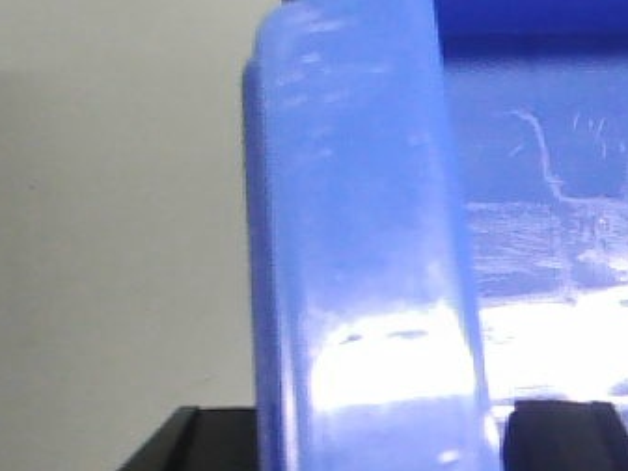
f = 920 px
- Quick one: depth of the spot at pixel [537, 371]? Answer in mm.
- Roughly 265 millimeters
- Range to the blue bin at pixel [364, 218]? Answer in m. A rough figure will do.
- Roughly 0.09 meters
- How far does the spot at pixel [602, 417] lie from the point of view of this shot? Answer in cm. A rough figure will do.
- Roughly 9 centimeters
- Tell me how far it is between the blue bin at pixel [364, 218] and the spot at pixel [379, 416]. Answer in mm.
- Roughly 19 millimeters
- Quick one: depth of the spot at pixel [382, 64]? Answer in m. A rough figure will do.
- Roughly 0.10 meters
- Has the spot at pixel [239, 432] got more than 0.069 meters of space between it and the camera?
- Yes
